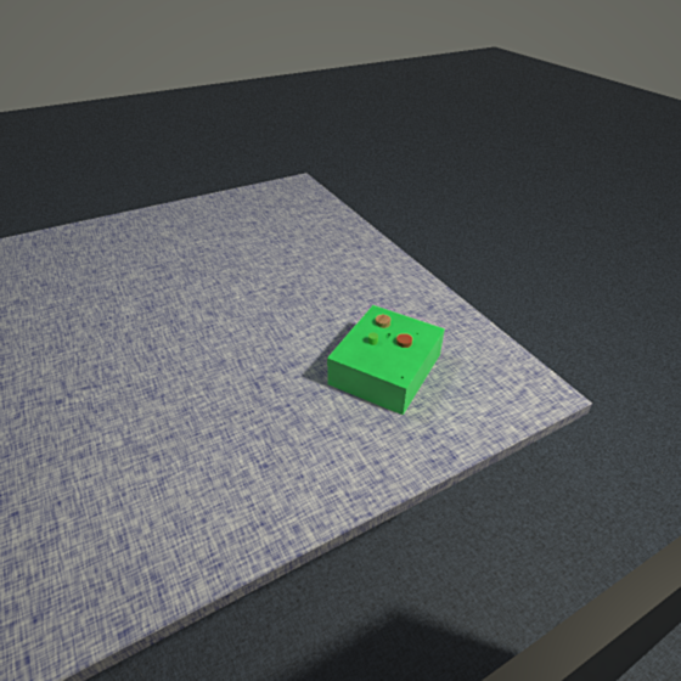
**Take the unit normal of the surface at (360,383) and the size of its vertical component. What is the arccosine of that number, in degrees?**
90

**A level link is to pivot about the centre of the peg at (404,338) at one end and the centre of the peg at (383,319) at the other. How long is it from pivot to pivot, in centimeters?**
6.4

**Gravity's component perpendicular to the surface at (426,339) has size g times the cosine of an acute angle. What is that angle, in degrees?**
0

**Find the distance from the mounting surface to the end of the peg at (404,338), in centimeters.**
1.0

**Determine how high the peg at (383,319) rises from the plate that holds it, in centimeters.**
1.0

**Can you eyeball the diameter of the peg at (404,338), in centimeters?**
2.7

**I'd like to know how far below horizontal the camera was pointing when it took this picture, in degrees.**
41

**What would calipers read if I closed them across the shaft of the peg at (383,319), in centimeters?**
2.7

